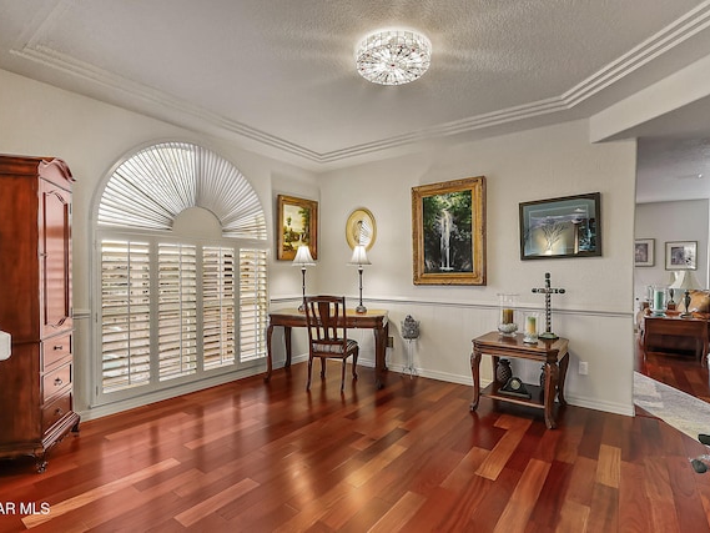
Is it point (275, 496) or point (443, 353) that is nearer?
point (275, 496)

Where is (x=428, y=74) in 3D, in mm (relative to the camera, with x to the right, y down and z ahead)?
(528, -1375, 2809)

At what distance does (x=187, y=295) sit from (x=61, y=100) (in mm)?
1818

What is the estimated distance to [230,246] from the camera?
419 centimetres

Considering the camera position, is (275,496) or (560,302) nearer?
(275,496)

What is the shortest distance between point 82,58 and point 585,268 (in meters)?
4.17

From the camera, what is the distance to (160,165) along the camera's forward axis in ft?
11.9

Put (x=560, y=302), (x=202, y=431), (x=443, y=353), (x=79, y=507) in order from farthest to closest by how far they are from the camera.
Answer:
1. (x=443, y=353)
2. (x=560, y=302)
3. (x=202, y=431)
4. (x=79, y=507)

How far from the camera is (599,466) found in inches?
94.4

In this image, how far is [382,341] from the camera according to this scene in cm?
426

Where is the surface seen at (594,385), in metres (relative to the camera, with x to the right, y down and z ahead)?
(2.11, 1.04, 3.42)

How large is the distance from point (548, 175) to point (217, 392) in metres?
3.77

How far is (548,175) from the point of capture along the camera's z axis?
3642mm

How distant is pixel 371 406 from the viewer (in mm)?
3471

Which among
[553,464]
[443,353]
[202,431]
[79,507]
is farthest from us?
[443,353]

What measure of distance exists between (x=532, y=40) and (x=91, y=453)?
3.84 m

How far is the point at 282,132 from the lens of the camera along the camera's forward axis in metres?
4.01

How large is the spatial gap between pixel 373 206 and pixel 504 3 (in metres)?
2.88

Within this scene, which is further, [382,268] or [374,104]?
[382,268]

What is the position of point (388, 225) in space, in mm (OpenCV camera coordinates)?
(404, -492, 4701)

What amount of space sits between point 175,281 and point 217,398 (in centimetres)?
116

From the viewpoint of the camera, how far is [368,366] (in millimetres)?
4865

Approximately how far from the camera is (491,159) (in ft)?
13.0
